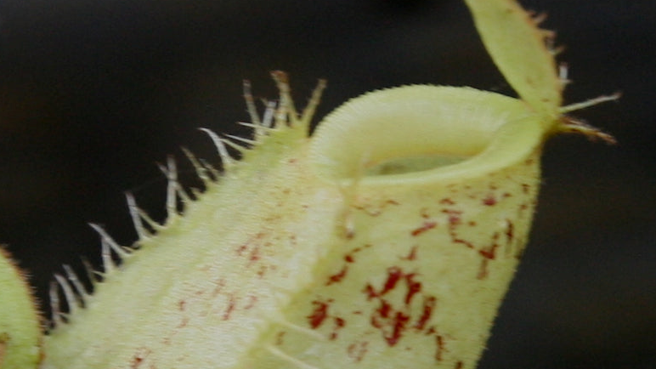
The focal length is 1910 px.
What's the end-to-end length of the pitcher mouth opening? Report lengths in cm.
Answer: 1.2
